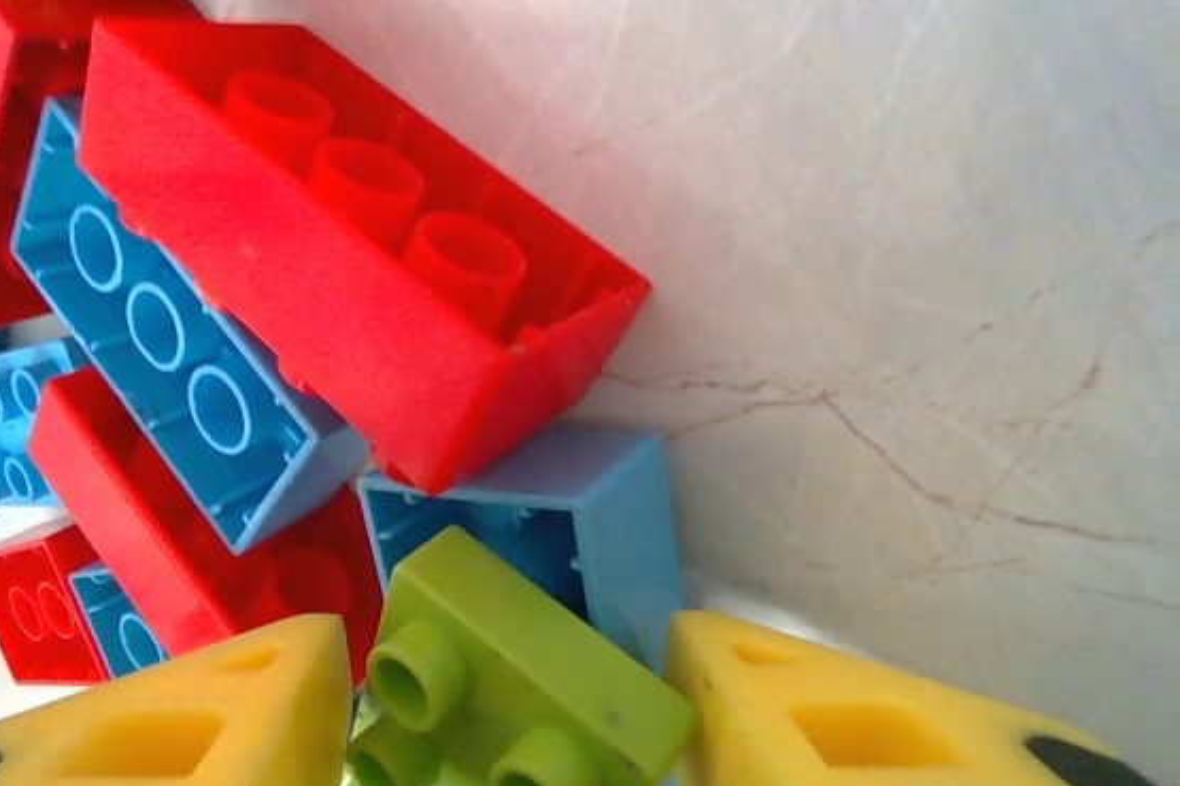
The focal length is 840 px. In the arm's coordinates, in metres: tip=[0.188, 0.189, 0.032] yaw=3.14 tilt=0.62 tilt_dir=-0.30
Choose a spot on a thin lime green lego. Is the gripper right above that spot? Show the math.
Thin lime green lego: at (521, 731)
Spot straight below the gripper: (503, 655)
Error right in the image ≈ 0.008 m
Error up in the image ≈ 0.001 m
Image right, in the arm's axes = (cos(yaw), sin(yaw)) = (cos(3.14), sin(3.14)) = (-1.000, 0.002)
Image up, in the arm's axes = (-sin(yaw), cos(yaw)) = (-0.002, -1.000)
Move = error right × image right + error up × image up = 0.008 × (-1.000, 0.002) + 0.001 × (-0.002, -1.000) = (-0.008, -0.001) m
Goal = tip + move = (0.188, 0.189) + (-0.008, -0.001) = (0.180, 0.188) m
Length of the move = √((-0.008)² + (-0.001)²) = 0.008 m
Lined up (within 0.02 m)? 0.008 < 0.02, so yes
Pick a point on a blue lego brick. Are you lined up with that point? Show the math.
Blue lego brick: at (260, 453)
Spot straight below the gripper: (503, 655)
Error right in the image ≈ -0.044 m
Error up in the image ≈ 0.012 m
Image right, in the arm's axes = (cos(yaw), sin(yaw)) = (cos(3.14), sin(3.14)) = (-1.000, 0.002)
Image up, in the arm's axes = (-sin(yaw), cos(yaw)) = (-0.002, -1.000)
Move = error right × image right + error up × image up = -0.044 × (-1.000, 0.002) + 0.012 × (-0.002, -1.000) = (0.044, -0.012) m
Goal = tip + move = (0.188, 0.189) + (0.044, -0.012) = (0.232, 0.177) m
Length of the move = √(0.044² + (-0.012)²) = 0.046 m
Lined up (within 0.02 m)? 0.046 ≥ 0.02, so no
